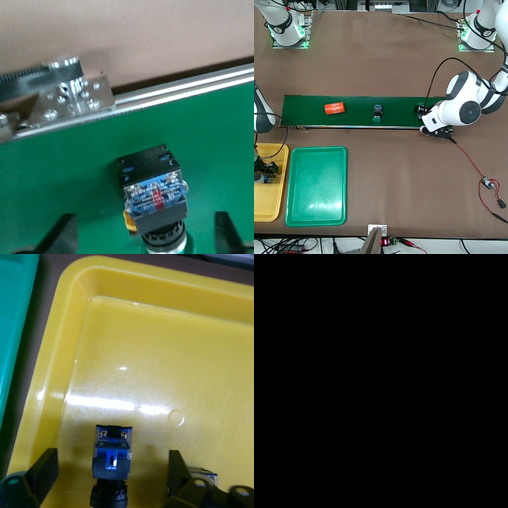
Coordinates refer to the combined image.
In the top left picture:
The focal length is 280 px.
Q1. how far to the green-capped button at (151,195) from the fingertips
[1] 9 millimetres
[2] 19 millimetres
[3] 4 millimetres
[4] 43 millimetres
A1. [2]

